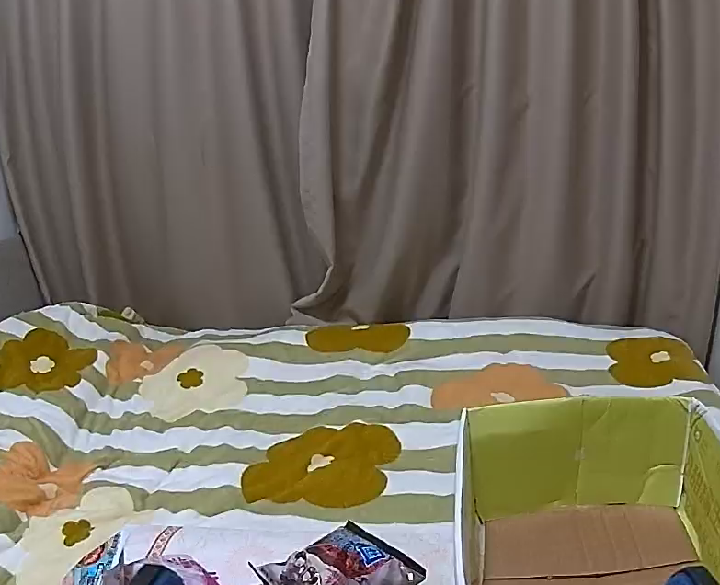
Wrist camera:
1. Looking at this photo, is the point at (209, 296) farther from the camera than the point at (508, 140)? Yes or no?
yes
2. Looking at this photo, is the point at (254, 36) farther from the camera than the point at (168, 393)? Yes or no?
yes
3. Give the depth of the point at (539, 136) relative to the camera.
1.41 m
4. Could you estimate how far the point at (368, 47) is from the camera?
1.39 m
5. Between the point at (554, 191) and the point at (539, 136), how far is it?
0.15 m
